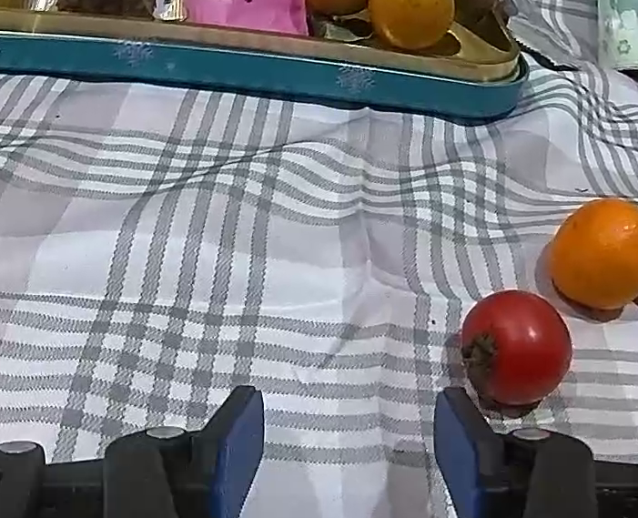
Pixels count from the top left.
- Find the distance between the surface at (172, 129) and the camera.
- Its depth is about 27.5 cm.
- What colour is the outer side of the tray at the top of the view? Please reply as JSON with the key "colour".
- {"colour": "teal blue"}
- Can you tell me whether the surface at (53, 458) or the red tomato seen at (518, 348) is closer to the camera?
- Going with the surface at (53, 458).
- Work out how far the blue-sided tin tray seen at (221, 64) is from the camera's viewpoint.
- I'd say 29.1 cm.
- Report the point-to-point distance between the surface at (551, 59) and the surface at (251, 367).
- That's roughly 28.5 cm.
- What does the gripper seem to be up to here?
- It seems to be picking up or sorting food items between the cloth and the tray.
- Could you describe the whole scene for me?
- A red tomato and an orange fruit rest on a wrinkled white and grey checked cloth, with two gripper fingers reaching in from the bottom. At the top is a teal and gold tray holding a pink item, orange fruit and other things.
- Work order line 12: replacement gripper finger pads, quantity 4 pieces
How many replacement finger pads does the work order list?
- 4 pieces
